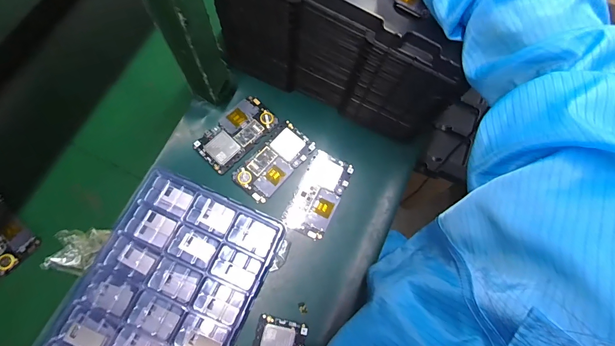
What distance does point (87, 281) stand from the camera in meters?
0.425

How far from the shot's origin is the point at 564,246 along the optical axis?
180 millimetres

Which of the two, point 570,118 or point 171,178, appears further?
point 171,178

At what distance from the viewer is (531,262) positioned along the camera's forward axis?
19.9cm

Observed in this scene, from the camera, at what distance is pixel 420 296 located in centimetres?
26.5

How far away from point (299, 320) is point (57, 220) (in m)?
0.367

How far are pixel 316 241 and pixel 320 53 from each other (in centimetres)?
26.0

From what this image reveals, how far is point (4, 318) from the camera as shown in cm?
50.1

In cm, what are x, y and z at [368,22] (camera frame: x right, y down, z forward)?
(6.5, -16.0, 34.9)

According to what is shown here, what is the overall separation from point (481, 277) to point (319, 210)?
0.277m

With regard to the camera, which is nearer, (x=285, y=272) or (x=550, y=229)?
(x=550, y=229)

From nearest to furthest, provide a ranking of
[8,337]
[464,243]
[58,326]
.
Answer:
[464,243] → [58,326] → [8,337]

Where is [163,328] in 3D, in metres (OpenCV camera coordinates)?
(-0.183, 0.196, 0.416)

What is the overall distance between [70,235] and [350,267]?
374 mm

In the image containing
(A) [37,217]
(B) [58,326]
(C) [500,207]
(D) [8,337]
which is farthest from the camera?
(D) [8,337]

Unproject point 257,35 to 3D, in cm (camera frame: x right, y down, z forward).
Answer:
(-7.0, -19.0, 45.3)

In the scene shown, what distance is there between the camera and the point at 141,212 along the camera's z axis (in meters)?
0.450

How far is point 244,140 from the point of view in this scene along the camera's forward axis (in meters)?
0.508

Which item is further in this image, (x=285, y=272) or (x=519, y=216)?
(x=285, y=272)

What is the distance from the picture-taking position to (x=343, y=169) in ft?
1.646

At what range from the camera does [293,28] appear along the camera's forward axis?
0.413 m

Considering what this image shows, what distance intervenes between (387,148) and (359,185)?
0.075 meters

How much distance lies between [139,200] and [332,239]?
0.273 meters
